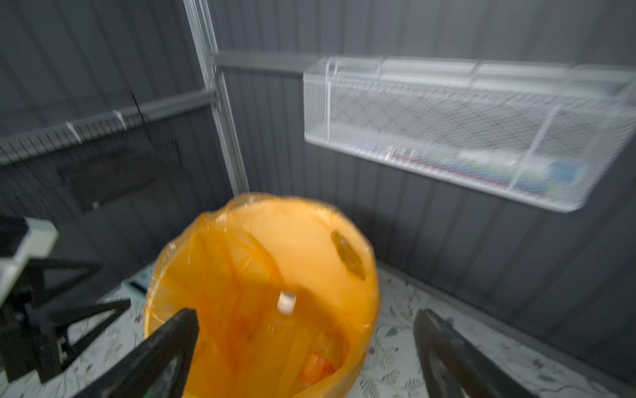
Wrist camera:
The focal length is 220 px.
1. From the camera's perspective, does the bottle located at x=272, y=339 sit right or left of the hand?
left
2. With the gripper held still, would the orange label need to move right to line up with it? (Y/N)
N
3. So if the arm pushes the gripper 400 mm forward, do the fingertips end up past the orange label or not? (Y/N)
Y
